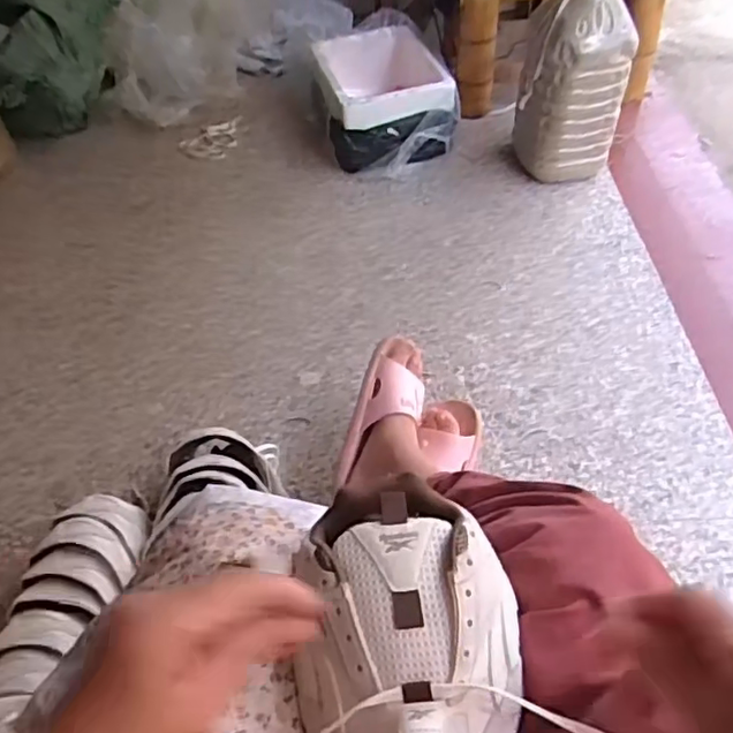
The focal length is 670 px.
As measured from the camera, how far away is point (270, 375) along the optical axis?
1.089 meters

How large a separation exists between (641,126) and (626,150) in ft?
0.454

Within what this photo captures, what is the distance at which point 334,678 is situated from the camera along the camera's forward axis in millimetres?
371

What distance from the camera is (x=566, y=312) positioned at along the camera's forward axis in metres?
1.137

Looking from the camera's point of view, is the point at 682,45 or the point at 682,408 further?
the point at 682,45

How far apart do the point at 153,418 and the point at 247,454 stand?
0.696ft

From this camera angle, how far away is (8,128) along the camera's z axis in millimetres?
1525

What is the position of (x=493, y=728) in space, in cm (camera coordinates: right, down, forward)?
(7.0, 20.0, 36.7)

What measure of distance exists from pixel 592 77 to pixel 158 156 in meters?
0.958

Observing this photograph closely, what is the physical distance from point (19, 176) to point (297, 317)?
83.9cm

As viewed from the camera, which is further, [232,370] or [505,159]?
[505,159]

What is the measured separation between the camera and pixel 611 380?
3.402 ft

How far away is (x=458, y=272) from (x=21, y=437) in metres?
0.775

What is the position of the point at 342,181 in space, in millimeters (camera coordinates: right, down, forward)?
(-51, -400, 1440)

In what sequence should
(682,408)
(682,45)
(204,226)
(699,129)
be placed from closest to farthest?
(682,408) < (204,226) < (699,129) < (682,45)

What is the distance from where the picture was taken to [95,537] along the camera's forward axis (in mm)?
770

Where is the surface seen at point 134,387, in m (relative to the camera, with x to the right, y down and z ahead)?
(-0.376, 0.035, 1.077)

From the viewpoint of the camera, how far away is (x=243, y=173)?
4.876ft

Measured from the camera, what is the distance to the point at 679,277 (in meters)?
1.240

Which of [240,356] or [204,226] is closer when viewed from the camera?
[240,356]

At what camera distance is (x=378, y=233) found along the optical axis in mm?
1318

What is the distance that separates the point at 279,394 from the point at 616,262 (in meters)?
0.661

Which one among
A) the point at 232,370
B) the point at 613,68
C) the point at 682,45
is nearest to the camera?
the point at 232,370
